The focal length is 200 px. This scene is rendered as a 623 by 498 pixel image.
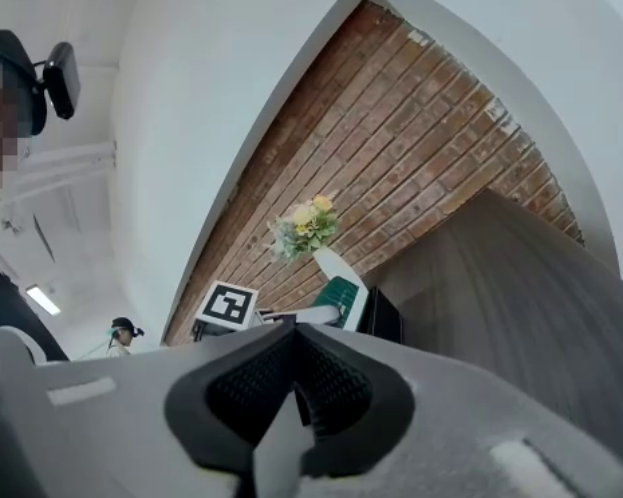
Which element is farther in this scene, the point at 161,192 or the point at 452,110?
the point at 161,192

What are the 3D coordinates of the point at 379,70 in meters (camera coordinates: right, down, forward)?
(0.214, -0.522, 0.457)

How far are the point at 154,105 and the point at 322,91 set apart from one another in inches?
36.67

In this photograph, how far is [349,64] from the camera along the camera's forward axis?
480mm

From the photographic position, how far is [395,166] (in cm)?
56.9

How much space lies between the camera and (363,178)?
62.8 centimetres

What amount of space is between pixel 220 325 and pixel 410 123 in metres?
0.660

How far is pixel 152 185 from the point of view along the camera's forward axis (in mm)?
1024

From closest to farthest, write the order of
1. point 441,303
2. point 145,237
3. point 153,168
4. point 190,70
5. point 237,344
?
1. point 237,344
2. point 441,303
3. point 190,70
4. point 153,168
5. point 145,237

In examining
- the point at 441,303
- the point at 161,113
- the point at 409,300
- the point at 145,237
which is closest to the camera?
the point at 441,303

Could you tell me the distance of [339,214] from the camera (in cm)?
72.1

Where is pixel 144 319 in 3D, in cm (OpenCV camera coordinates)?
(-285.8, 129.5, 281.3)

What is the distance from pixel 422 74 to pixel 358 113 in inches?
8.87

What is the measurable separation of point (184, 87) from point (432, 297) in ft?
3.742

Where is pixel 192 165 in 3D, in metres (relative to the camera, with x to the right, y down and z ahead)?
(-0.538, -0.372, 0.779)

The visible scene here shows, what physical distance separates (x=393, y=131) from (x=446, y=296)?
0.474 meters

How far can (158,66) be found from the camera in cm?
62.9

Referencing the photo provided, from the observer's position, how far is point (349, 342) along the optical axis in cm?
9.1

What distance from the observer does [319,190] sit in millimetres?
717

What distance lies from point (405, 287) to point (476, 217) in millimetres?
248

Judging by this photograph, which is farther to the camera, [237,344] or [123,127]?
[123,127]

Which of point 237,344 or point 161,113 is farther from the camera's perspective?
point 161,113

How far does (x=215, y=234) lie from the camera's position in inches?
43.54
